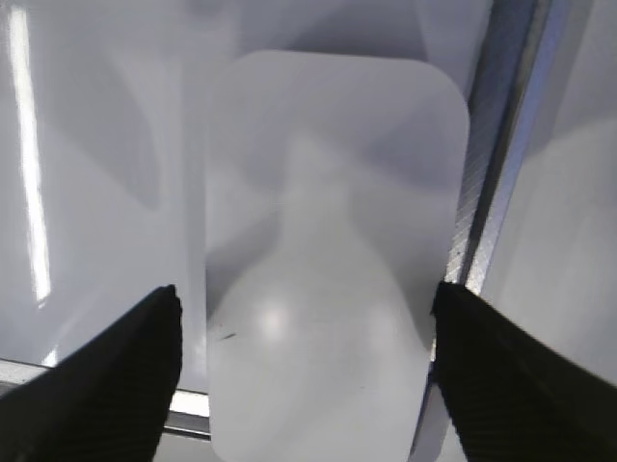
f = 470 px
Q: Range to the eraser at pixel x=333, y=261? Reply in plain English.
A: Estimated at 5.0 inches.
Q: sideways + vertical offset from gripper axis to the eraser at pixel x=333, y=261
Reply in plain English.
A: 0.3 inches to the right and 0.4 inches up to line up with the eraser at pixel x=333, y=261.
